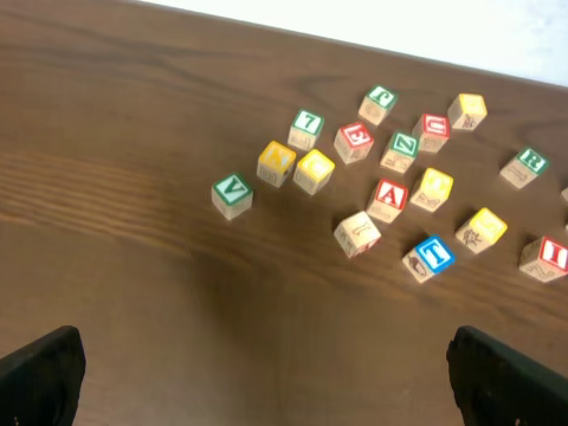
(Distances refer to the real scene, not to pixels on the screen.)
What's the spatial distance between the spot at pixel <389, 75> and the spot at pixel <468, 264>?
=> Just about 266 mm.
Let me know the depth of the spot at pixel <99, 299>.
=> About 336 mm from the camera.
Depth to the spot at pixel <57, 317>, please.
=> Its depth is about 324 mm.
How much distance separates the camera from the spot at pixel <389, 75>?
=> Somewhere near 517 mm.
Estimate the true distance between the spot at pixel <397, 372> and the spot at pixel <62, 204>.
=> About 356 mm apart.
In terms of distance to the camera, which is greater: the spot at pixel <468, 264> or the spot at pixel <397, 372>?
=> The spot at pixel <468, 264> is more distant.
